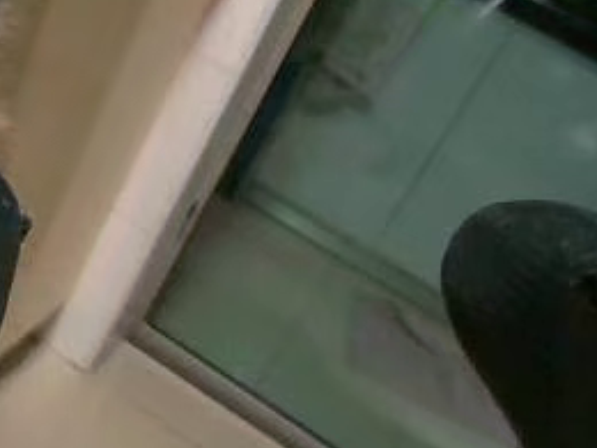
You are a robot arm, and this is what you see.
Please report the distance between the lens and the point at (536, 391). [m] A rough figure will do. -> Estimated at 0.09 m.
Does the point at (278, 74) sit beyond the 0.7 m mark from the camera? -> Yes.
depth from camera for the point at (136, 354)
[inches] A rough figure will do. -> Maybe 53 in.
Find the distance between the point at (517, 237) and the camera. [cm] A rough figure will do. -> 9 cm, roughly.
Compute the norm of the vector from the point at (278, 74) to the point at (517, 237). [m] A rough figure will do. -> Around 1.18 m, point to point.
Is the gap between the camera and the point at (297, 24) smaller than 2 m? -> Yes.
